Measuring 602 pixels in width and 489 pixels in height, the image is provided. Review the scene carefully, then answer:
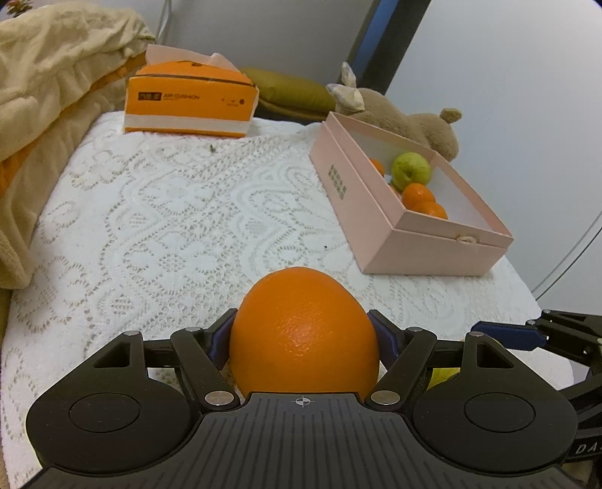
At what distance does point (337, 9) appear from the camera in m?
1.327

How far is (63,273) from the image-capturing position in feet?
0.431

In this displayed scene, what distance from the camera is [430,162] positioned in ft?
1.306

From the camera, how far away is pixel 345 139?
0.886 ft

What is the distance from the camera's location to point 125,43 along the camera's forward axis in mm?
347

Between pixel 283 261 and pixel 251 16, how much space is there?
1.756 m

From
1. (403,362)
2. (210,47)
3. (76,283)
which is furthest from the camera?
(210,47)

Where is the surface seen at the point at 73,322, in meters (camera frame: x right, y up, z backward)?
(-0.128, -0.041, -0.115)

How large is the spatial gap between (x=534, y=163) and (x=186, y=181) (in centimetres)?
69.5

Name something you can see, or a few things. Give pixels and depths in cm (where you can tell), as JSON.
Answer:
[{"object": "lace cloth", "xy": [188, 211]}, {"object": "large orange", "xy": [304, 335], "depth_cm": 9.2}]

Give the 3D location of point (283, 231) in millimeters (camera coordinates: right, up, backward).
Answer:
(-15, 13, -232)

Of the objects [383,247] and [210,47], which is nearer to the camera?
[383,247]

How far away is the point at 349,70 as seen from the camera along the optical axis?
0.370 meters

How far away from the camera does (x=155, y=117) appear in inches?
10.24

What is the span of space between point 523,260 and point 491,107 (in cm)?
39.9

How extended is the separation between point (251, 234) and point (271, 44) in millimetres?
1757

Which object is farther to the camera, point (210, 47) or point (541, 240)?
point (210, 47)

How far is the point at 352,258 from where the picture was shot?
238mm
